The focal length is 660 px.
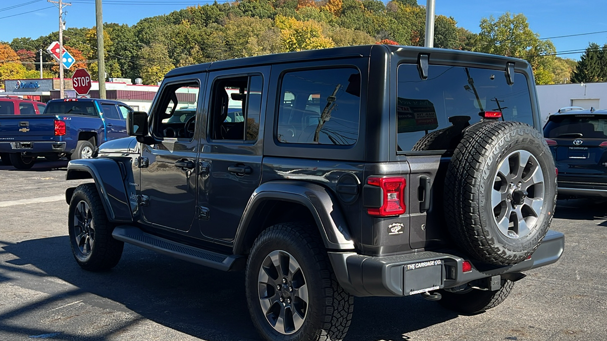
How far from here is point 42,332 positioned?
4.78 meters

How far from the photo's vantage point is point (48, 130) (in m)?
16.5

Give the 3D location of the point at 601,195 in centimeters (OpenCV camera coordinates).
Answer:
(443, 38, 951)

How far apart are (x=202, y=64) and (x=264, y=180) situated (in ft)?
4.85

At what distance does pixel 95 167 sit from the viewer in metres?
6.35

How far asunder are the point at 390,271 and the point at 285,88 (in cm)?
155

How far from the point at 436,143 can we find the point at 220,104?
6.10 feet

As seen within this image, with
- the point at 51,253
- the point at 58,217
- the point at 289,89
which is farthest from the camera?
the point at 58,217

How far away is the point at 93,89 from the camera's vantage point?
7711 centimetres

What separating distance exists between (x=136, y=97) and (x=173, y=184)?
6718 centimetres

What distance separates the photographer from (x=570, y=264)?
22.3 feet

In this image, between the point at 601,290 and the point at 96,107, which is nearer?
the point at 601,290

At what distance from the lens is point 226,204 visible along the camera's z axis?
483cm

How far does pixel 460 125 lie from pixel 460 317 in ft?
5.58

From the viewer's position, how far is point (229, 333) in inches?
185

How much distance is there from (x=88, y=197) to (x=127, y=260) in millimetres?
1039

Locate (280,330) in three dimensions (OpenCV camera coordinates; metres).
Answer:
(-0.15, 1.04, 4.24)

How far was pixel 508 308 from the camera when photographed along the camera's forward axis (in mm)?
5275

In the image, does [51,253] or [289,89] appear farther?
[51,253]

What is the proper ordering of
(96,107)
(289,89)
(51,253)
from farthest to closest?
(96,107)
(51,253)
(289,89)

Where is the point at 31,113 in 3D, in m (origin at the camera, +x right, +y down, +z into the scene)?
(-7.79, -1.64, 19.32)

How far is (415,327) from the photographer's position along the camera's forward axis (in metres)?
4.86

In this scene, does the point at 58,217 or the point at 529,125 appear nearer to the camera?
the point at 529,125
